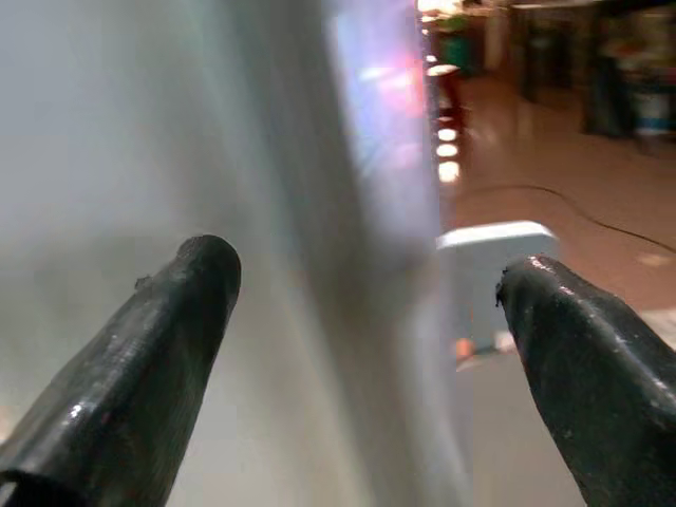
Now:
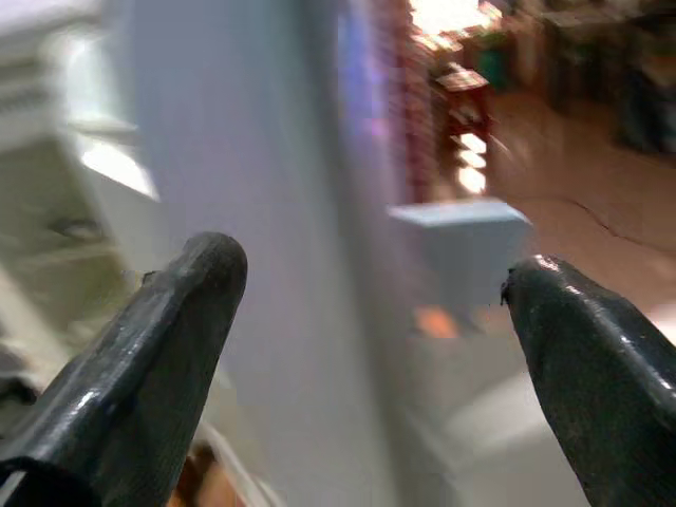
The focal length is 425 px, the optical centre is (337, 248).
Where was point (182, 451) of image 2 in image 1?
on the gripper
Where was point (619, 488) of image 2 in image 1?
on the gripper
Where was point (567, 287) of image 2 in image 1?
on the gripper
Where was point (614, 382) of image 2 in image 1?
on the gripper
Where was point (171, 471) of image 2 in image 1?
on the gripper
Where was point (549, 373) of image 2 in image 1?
on the gripper
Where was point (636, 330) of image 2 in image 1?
on the gripper
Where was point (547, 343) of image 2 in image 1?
on the gripper
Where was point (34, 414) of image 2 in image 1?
on the gripper
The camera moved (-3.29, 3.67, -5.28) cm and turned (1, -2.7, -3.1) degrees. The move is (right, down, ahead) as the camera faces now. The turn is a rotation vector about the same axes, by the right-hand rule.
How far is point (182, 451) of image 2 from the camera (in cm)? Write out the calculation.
Same point in image 1: it moves with the camera, so can't triangulate
Estimated depth: about 7.3 cm
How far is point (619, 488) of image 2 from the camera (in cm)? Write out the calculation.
Same point in image 1: it moves with the camera, so can't triangulate
Estimated depth: about 6.3 cm
